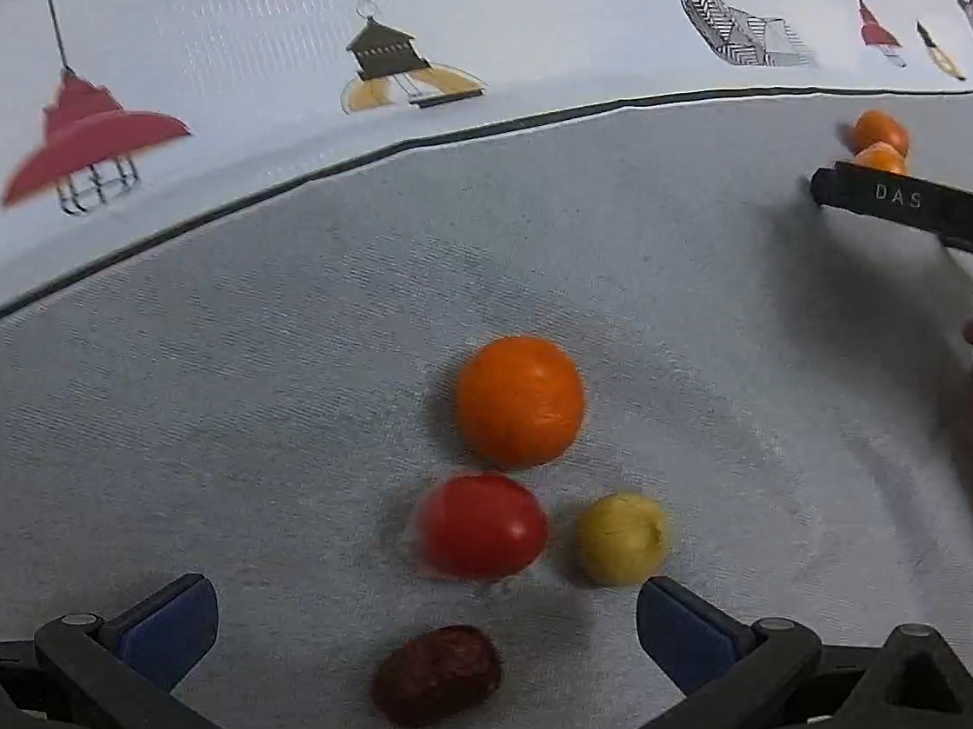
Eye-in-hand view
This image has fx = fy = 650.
**Question:** Set the gripper width for the orange at pixel x=520, y=395: how wide is it in cm? A rough figure will do. Spell it out.
**Answer:** Three centimetres

**Question:** Planning a pinch grasp: is the red fruit at pixel x=482, y=525 narrower than the 5 centimetres finger gap?
**Answer:** Yes

**Question:** Of the red fruit at pixel x=482, y=525 and the grey cloth at pixel x=230, y=407, which has the smaller depth?
**Answer:** The red fruit

